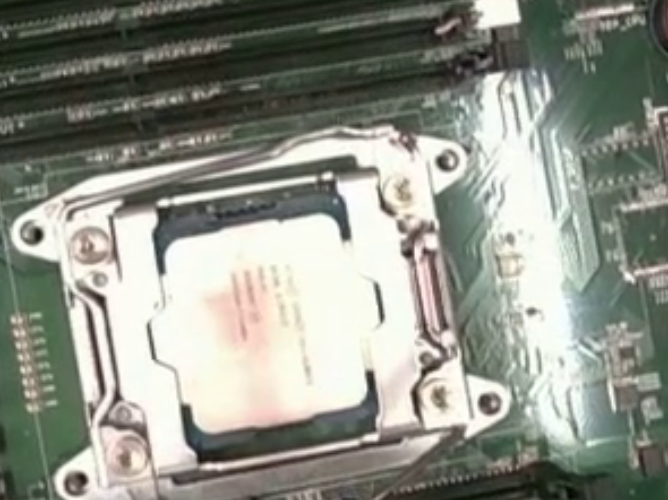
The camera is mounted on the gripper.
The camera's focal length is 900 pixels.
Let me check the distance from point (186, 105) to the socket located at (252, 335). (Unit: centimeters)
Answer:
About 5.3 centimetres
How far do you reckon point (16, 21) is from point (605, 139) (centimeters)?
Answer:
About 13.8 centimetres
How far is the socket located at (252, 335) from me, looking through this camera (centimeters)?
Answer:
About 19.5 centimetres
